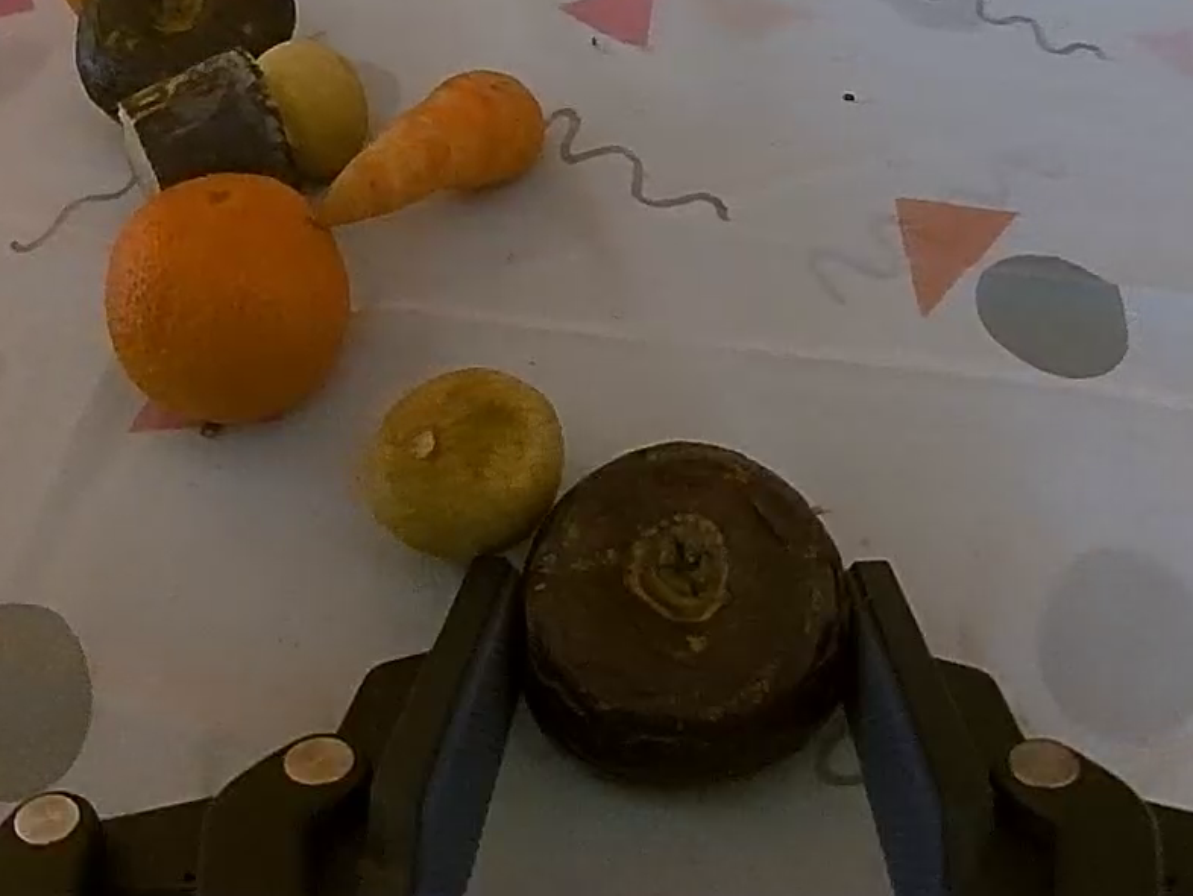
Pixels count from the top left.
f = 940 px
### Where in the image do you see a yellowish fruit, and how far from the camera (in inches)?
(465, 462), 4.6 inches

### Where in the image do you see a dark round fruit, and how far from the camera (in inches)?
(685, 652), 4.0 inches

### Where in the image do you see the tablecloth, and how far from the camera (in inches)?
(1155, 189), 7.2 inches

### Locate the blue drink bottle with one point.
There isn't a blue drink bottle in this view.

